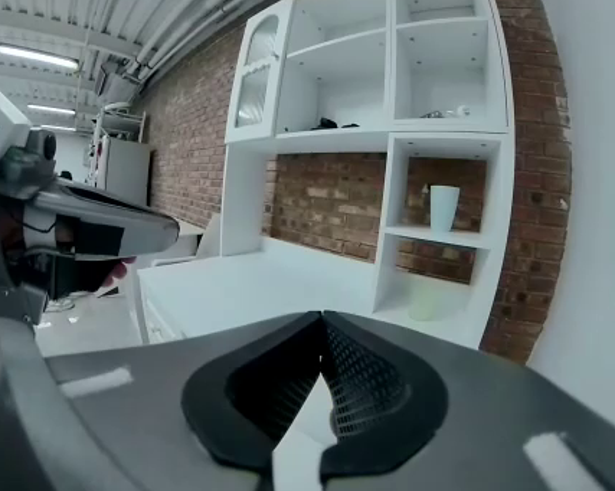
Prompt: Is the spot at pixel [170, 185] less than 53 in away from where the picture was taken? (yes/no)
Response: no

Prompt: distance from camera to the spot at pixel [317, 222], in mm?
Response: The spot at pixel [317, 222] sits about 1023 mm away.

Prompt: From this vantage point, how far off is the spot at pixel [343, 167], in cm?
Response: Close to 90.0 cm.

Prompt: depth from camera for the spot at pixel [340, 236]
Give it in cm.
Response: The depth is 96.1 cm.

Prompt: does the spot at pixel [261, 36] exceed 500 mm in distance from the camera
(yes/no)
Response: yes

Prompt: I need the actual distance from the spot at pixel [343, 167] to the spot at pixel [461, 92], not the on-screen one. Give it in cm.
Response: Approximately 55.3 cm.

